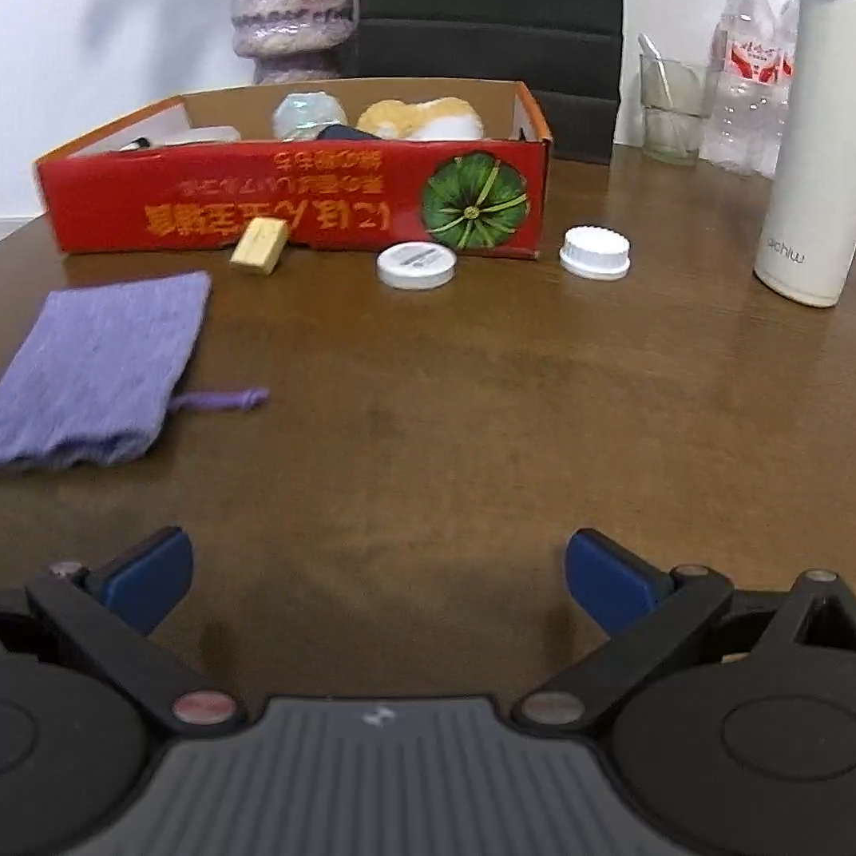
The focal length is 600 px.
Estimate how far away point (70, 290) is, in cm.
30.4
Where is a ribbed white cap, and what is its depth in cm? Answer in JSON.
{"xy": [596, 251], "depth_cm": 30.1}
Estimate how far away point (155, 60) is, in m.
0.684
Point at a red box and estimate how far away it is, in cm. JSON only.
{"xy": [292, 204], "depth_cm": 32.0}
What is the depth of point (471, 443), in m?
0.209
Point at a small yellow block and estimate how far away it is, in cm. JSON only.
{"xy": [259, 245], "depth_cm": 31.4}
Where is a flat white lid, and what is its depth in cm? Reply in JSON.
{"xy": [416, 264], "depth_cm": 30.1}
